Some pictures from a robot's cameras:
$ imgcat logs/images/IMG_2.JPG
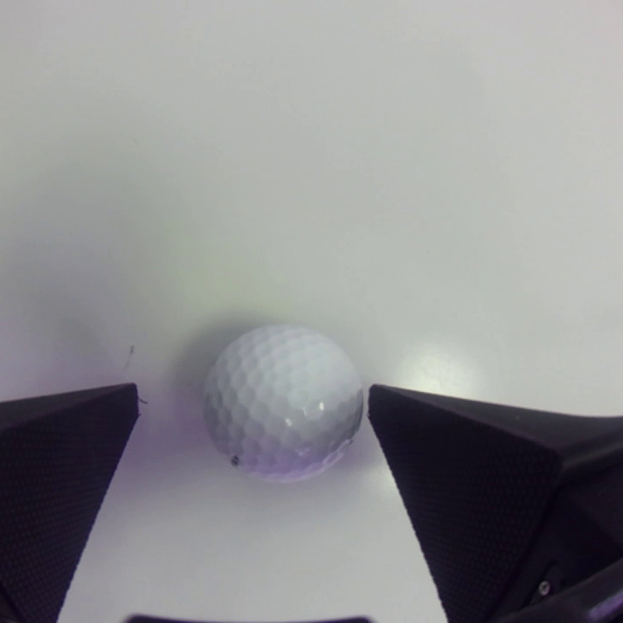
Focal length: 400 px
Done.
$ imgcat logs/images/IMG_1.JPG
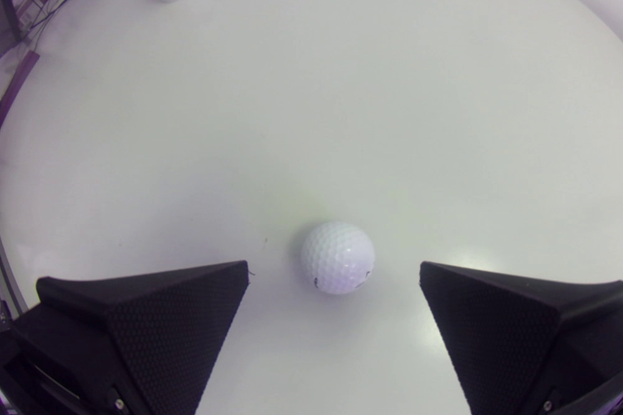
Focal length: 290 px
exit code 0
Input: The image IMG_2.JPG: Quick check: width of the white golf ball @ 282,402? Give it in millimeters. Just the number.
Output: 43
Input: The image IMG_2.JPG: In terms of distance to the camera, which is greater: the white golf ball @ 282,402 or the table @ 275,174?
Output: table
